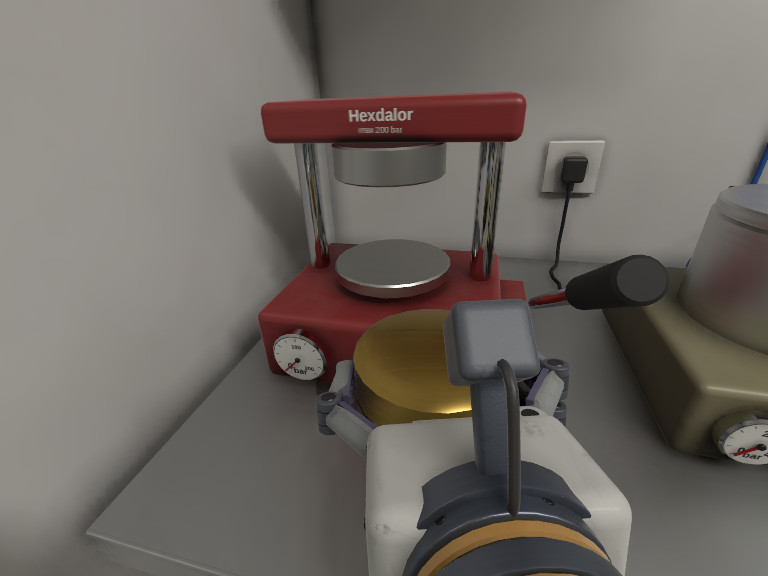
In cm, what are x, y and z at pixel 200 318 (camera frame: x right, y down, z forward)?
(-20.9, 3.5, 41.9)

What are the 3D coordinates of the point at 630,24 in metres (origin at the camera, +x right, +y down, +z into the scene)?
(0.347, -0.371, 0.516)

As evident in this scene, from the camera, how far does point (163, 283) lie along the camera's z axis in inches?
14.36

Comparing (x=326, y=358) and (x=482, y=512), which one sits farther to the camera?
(x=326, y=358)

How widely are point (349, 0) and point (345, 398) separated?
642 millimetres

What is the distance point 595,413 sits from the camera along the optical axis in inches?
14.64

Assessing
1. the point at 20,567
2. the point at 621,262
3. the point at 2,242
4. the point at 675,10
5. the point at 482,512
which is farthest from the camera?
the point at 675,10

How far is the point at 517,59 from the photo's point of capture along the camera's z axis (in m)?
0.567

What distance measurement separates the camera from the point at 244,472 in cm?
32.8

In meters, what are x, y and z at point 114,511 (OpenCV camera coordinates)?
(-0.221, 0.184, 0.301)

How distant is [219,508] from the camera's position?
300 millimetres

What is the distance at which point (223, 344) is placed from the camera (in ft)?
1.516

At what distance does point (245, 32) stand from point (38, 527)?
531 millimetres

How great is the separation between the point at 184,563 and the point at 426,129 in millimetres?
399

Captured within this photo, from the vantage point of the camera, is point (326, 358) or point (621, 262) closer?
point (621, 262)

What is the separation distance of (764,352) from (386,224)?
1.871 ft

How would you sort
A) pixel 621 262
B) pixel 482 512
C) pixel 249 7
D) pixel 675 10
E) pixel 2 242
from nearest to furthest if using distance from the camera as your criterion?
1. pixel 482 512
2. pixel 621 262
3. pixel 2 242
4. pixel 249 7
5. pixel 675 10

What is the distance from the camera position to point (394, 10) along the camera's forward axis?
0.577 m

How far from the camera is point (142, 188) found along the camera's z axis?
333 mm

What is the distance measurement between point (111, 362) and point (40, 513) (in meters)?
0.115

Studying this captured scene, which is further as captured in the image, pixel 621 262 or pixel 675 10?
pixel 675 10

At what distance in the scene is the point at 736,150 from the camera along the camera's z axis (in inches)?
21.76

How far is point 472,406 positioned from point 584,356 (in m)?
0.400
